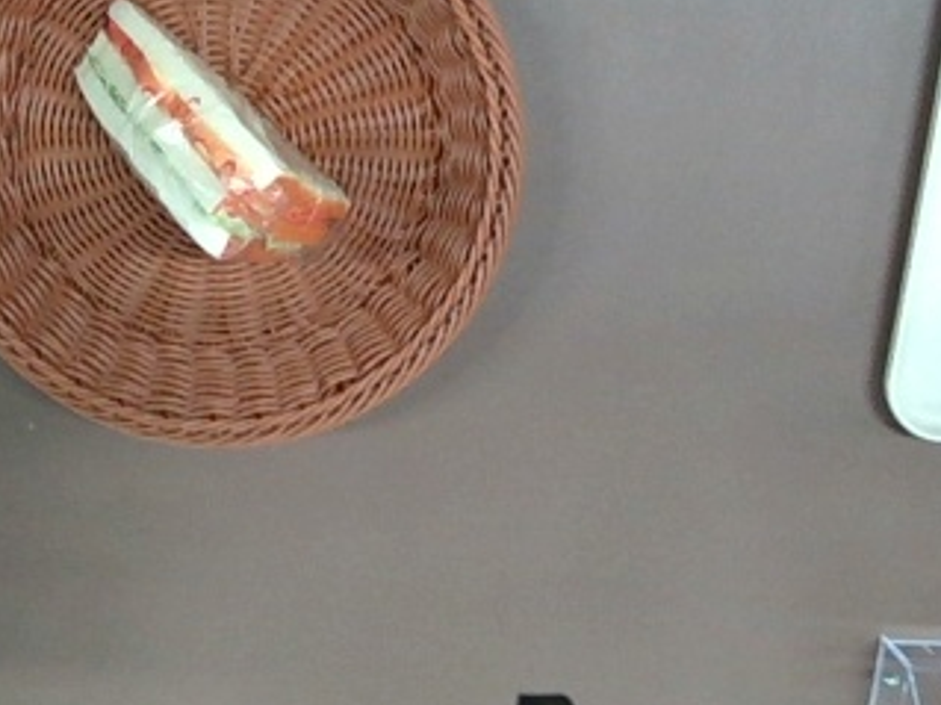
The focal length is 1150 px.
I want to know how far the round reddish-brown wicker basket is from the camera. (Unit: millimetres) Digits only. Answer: 581
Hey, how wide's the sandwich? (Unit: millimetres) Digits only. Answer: 57
